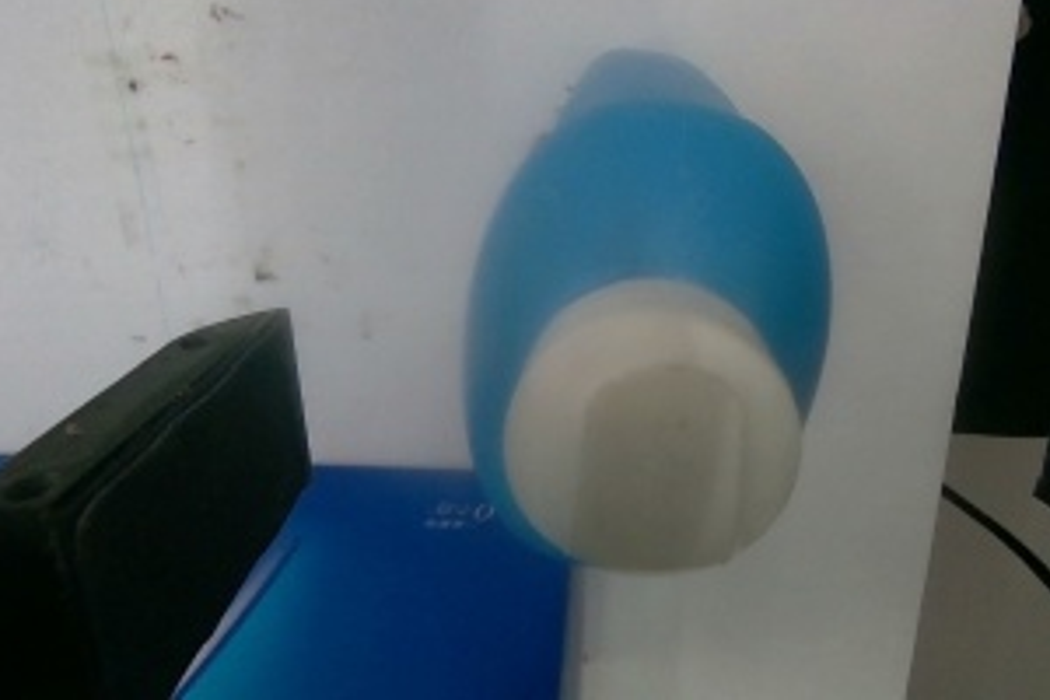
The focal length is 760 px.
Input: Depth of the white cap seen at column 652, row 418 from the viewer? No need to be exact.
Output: 8 cm
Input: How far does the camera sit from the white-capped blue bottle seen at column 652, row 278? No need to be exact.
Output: 9 cm
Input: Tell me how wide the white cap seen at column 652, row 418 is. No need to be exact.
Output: 3 cm
